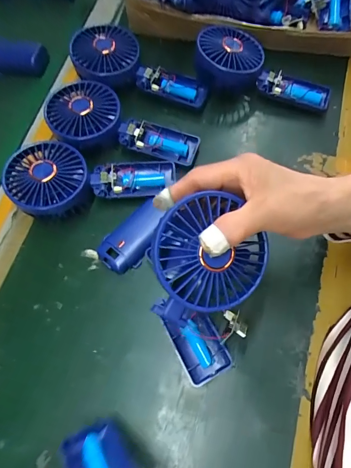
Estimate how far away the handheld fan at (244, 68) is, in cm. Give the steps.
Edge pixels: (196, 56), (330, 89)
True size ≈ 18.2 cm
Size in pixels = sqrt((330 - 196)^2 + (89 - 56)^2) = 138 px
Focal length ≈ 320 px
Distance from the camera = focal length * true size / size in pixels = 320 * 18.2 / 138 = 42.2 cm
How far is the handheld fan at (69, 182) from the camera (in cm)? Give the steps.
Edge pixels: (1, 179), (175, 179)
True size ≈ 20.1 cm
Size in pixels = 175 - 1 = 174 px
Distance from the camera = focal length * true size / size in pixels = 320 * 20.1 / 174 = 37.0 cm
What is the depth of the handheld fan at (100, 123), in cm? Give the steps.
Edge pixels: (51, 96), (188, 167)
True size ≈ 19.0 cm
Size in pixels = sqrt((188 - 51)^2 + (167 - 96)^2) = 154 px
Distance from the camera = focal length * true size / size in pixels = 320 * 19.0 / 154 = 39.5 cm
